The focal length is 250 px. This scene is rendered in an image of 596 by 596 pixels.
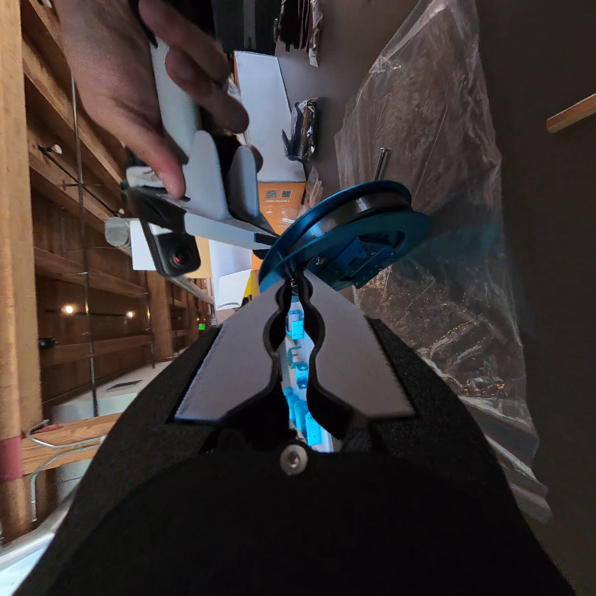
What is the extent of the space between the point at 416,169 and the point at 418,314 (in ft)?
0.345

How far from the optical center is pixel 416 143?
0.175 meters

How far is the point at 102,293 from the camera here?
496.4cm

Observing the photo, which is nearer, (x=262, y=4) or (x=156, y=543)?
(x=156, y=543)

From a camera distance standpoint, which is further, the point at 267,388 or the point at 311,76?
the point at 311,76

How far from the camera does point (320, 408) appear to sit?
0.072m

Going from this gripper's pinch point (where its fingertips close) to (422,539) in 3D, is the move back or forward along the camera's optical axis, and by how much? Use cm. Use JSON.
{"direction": "back", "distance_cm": 11.1}

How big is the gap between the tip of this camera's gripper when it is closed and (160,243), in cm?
17.0

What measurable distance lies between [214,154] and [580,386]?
208 millimetres

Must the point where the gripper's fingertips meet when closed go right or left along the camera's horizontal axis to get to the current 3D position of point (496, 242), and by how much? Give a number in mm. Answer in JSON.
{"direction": "right", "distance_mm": 103}

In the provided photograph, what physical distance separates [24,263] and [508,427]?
139.16 inches

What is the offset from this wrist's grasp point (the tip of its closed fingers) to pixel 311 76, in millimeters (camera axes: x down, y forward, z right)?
(-291, 192, 19)

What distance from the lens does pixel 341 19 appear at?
25.4 cm

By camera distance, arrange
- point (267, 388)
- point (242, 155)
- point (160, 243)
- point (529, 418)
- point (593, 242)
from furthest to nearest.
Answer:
point (160, 243) → point (242, 155) → point (529, 418) → point (593, 242) → point (267, 388)

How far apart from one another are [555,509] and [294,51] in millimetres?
586

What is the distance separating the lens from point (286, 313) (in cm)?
12.6

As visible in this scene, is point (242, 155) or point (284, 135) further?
point (284, 135)

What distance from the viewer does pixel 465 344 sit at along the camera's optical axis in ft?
0.506

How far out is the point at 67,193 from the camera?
12.203ft

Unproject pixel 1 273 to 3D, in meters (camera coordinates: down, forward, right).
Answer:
(-0.217, 2.196, -2.604)

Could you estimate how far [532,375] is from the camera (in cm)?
12.0

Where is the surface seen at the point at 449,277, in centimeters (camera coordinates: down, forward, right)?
(-1.3, 16.0, 9.7)

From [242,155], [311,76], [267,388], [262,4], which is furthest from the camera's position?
[262,4]

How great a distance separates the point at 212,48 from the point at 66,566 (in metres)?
0.226

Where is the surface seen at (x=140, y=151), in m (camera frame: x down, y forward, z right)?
(-0.097, 0.166, -0.105)

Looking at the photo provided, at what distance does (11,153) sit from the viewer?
2351mm

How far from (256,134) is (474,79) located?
0.363 metres
